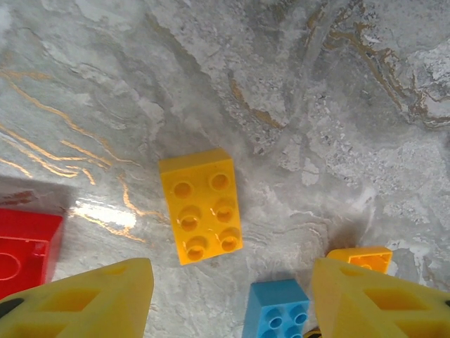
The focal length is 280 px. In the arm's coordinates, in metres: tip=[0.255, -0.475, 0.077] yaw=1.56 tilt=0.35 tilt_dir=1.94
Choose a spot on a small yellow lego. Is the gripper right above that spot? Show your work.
Small yellow lego: at (374, 258)
Going straight down, the gripper lands at: (206, 223)
Offset right in the picture ≈ 0.100 m
Offset up in the picture ≈ -0.040 m
Picture right, in the arm's axes = (cos(yaw), sin(yaw)) = (cos(1.56), sin(1.56)) = (0.011, 1.000)
Picture up, in the arm's axes = (-sin(yaw), cos(yaw)) = (-1.000, 0.011)
Move = offset right * picture right + offset up * picture up = 0.100 * (0.011, 1.000) + (-0.040) * (-1.000, 0.011) = (0.041, 0.100) m
Goal = tip + move = (0.255, -0.475) + (0.041, 0.100) = (0.296, -0.375) m
Length of the move = sqrt(0.041^2 + 0.100^2) = 0.108 m
Lined up (within 0.02 m)? 0.108 >= 0.02, so no
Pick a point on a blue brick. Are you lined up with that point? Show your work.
Blue brick: at (278, 304)
Going straight down, the gripper lands at: (206, 223)
Offset right in the picture ≈ 0.041 m
Offset up in the picture ≈ -0.062 m
Picture right, in the arm's axes = (cos(yaw), sin(yaw)) = (cos(1.56), sin(1.56)) = (0.011, 1.000)
Picture up, in the arm's axes = (-sin(yaw), cos(yaw)) = (-1.000, 0.011)
Move = offset right * picture right + offset up * picture up = 0.041 * (0.011, 1.000) + (-0.062) * (-1.000, 0.011) = (0.062, 0.040) m
Goal = tip + move = (0.255, -0.475) + (0.062, 0.040) = (0.317, -0.435) m
Length of the move = sqrt(0.062^2 + 0.040^2) = 0.074 m
Lined up (within 0.02 m)? 0.074 >= 0.02, so no
